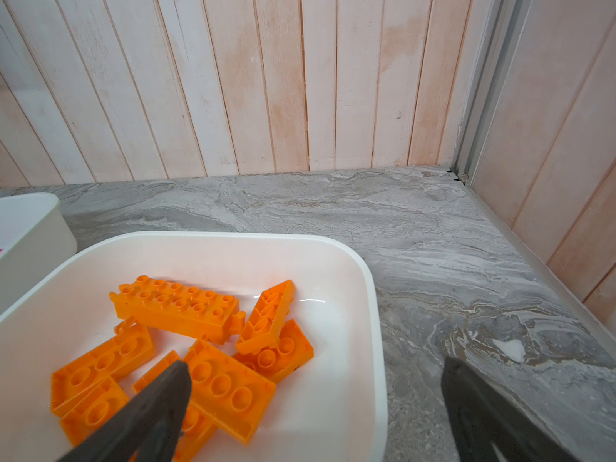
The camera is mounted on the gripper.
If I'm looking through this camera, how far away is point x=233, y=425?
6.0 in.

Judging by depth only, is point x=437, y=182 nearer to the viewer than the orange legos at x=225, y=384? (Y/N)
N.

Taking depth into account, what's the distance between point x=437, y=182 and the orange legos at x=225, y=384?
15.0 in.

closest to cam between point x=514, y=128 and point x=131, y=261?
Point x=131, y=261.

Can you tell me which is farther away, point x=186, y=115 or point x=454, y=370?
Point x=186, y=115.

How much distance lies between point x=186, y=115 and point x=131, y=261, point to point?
12.0 in.

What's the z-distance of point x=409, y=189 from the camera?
15.3 in.

